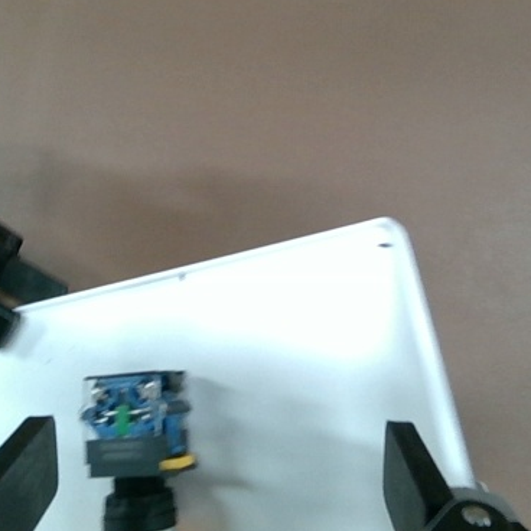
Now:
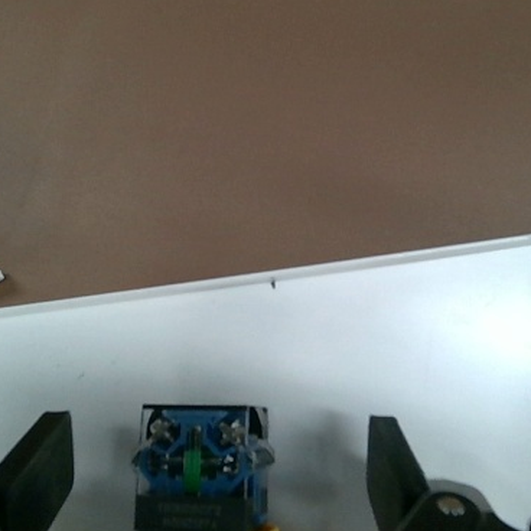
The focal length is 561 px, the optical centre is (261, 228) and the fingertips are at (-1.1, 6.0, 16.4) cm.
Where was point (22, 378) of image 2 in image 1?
[6, 367]
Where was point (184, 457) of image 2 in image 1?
[116, 410]
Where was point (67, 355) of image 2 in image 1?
[36, 347]
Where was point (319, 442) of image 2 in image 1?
[225, 392]
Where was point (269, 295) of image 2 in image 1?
[178, 285]
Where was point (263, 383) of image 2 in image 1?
[181, 352]
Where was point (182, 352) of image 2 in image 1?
[121, 335]
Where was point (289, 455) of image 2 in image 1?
[204, 403]
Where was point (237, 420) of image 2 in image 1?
[151, 382]
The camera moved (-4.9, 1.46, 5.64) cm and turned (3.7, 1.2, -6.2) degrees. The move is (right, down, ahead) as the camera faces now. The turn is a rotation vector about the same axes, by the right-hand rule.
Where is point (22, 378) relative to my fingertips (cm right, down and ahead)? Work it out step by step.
Same point in image 1: (6, 367)
Lens distortion: small
With the camera's turn undone = (6, 367) rotated by (-3.7, -1.2, 6.2) degrees = (-29, 378)
Parallax in x = -29 - 22 = -51 px
Pixels from centre = -29 - 261 = -290 px
Depth = (focal length * move right - pixels from centre * move ahead) / parallax = (561 * (-4.9) - (-290) * 5.64) / (-51) = (-2748.9 - (-1635.6)) / (-51) = -1113.3 / (-51) = 21.8 cm
Right of the camera = (x - centre x) * depth / focal length = (22 - 261) * 21.8 / 561 = -9.3 cm
Down from the camera = (y - centre y) * depth / focal length = (378 - 228) * 21.8 / 561 = 5.8 cm
Offset = (right, down, depth) - fingertips = (-9.3, 5.8, 21.8) - (-1.1, 6.0, 16.4) = (-8.2, -0.2, 5.4) cm
Is that point where the fingertips would close? no
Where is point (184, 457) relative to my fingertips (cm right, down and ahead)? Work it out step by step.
Same point in image 1: (116, 410)
Lens distortion: small
With the camera's turn undone = (116, 410) rotated by (-3.7, -1.2, 6.2) degrees = (79, 434)
Parallax in x = 79 - 184 = -105 px
Pixels from centre = 79 - 261 = -182 px
Depth = (focal length * move right - pixels from centre * move ahead) / parallax = (561 * (-4.9) - (-182) * 5.64) / (-105) = (-2748.9 - (-1026.48)) / (-105) = -1722.42 / (-105) = 16.4 cm
Right of the camera = (x - centre x) * depth / focal length = (184 - 261) * 16.4 / 561 = -2.3 cm
Down from the camera = (y - centre y) * depth / focal length = (457 - 228) * 16.4 / 561 = 6.7 cm
Offset = (right, down, depth) - fingertips = (-2.3, 6.7, 16.4) - (-1.1, 6.0, 16.4) = (-1.2, 0.7, 0.0) cm
Is that point where the fingertips would close? yes
